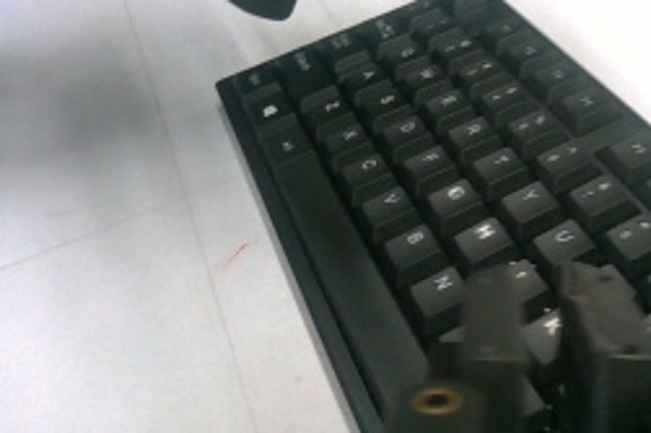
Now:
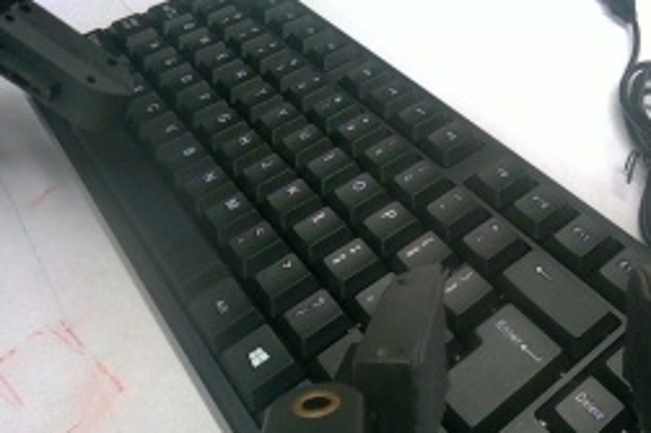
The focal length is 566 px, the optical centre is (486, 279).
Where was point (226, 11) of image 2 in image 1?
[451, 35]
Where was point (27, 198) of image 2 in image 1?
[219, 254]
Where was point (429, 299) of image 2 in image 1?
on the gripper
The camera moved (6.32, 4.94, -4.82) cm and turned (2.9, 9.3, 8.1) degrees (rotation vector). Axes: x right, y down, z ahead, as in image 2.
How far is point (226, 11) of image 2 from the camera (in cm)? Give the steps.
Same point in image 1: (451, 35)
Lens distortion: small
Corrected for the turn = (451, 35) rotated by (-2.9, -9.3, -8.1) degrees = (326, 76)
Shift in x = 326 - 226 = 100 px
Pixels from centre = 326 - 486 = -160 px
Depth = (focal length * move right - pixels from centre * move ahead) / shift = (566 * 6.32 - (-160) * (-4.82)) / 100 = (3577.12 - 771.2) / 100 = 2805.92 / 100 = 28.1 cm
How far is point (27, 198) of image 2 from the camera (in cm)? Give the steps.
Same point in image 1: (219, 254)
Lens distortion: small
Corrected for the turn = (219, 254) rotated by (-2.9, -9.3, -8.1) degrees = (97, 330)
Shift in y = 330 - 198 = 132 px
Pixels from centre = 330 - 279 = 51 px
Depth = (focal length * move down - pixels from centre * move ahead) / shift = (566 * 4.94 - 51 * (-4.82)) / 132 = (2796.04 - (-245.82)) / 132 = 3041.86 / 132 = 23.0 cm
